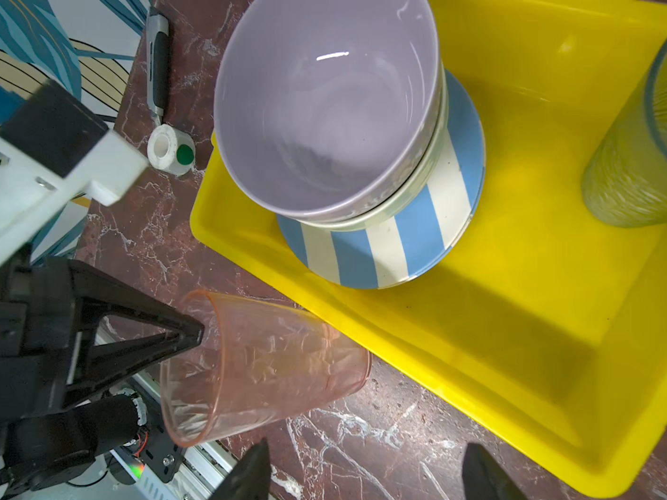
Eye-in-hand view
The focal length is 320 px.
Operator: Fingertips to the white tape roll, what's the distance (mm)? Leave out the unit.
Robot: 439
